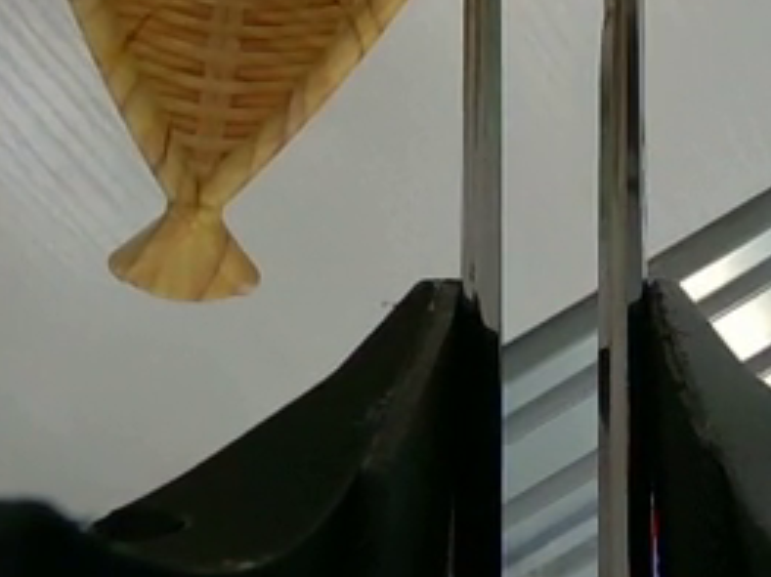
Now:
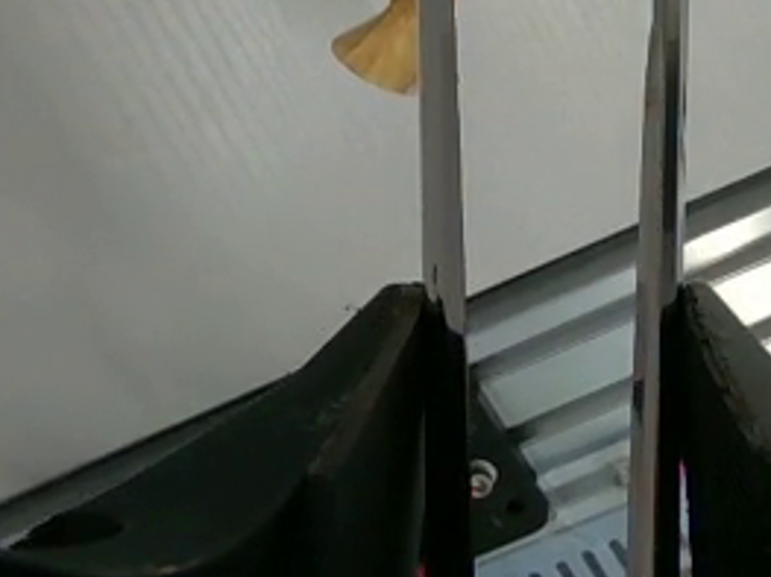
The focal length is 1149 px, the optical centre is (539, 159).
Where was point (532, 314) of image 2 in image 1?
hidden
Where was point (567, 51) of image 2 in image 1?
[394, 188]
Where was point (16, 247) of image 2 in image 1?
out of view
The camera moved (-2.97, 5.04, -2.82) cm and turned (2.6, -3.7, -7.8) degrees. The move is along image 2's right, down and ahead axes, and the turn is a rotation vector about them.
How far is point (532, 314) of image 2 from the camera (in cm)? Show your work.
Same point in image 1: hidden, so can't triangulate
Depth by eye ≈ 38.3 cm
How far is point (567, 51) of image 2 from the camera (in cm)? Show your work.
Same point in image 1: (394, 188)
Lens distortion: small
Corrected for the turn = (394, 188) rotated by (-2.6, 3.7, 7.8) degrees = (462, 225)
Disparity in y = 225 − 51 = 174 px
Pixels from centre = 225 − 159 = 66 px
Depth = (focal length × move down − pixels from centre × move ahead) / disparity = (1149 × 5.04 − 66 × (-2.82)) / 174 = (5790.96 − (-186.12)) / 174 = 5977.08 / 174 = 34.4 cm
